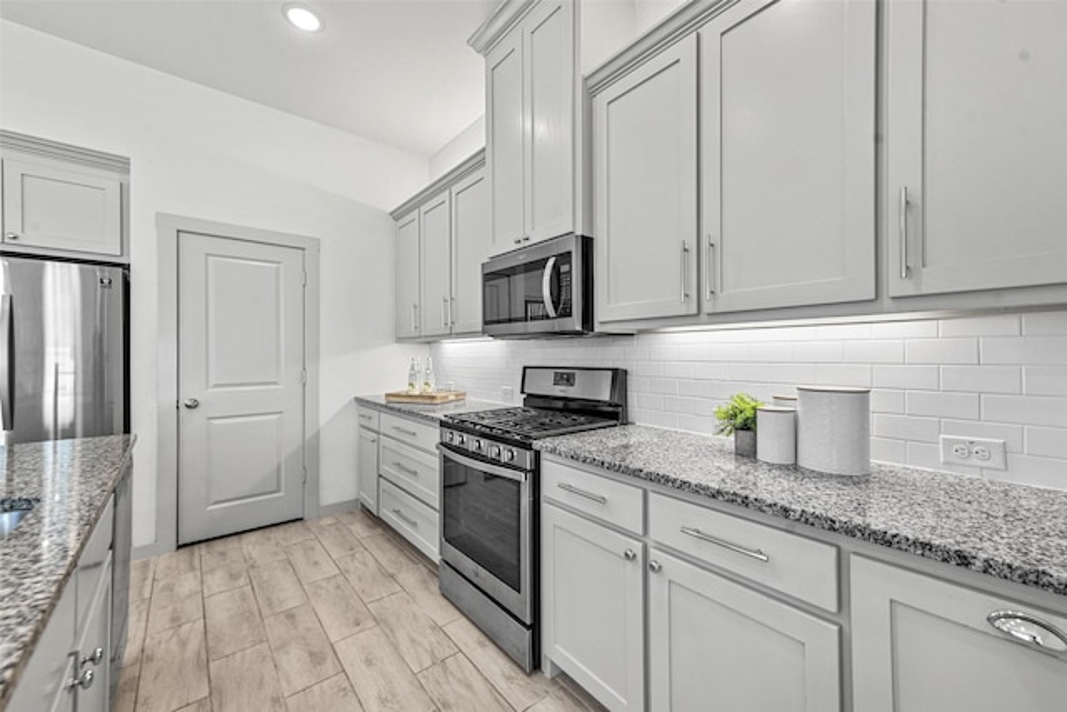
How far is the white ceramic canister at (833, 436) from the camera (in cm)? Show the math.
Endpoints: (835, 386), (835, 475)
Physical size ≈ 25.5 cm
Size in the image = 475 − 386 = 89 px
Focal length ≈ 460 px
Depth = focal length × physical size / size in the image = 460 × 25.5 / 89 = 131.8 cm
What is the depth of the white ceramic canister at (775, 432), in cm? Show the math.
Endpoints: (775, 406), (775, 465)
Physical size ≈ 18.5 cm
Size in the image = 465 − 406 = 59 px
Depth = focal length × physical size / size in the image = 460 × 18.5 / 59 = 144.2 cm
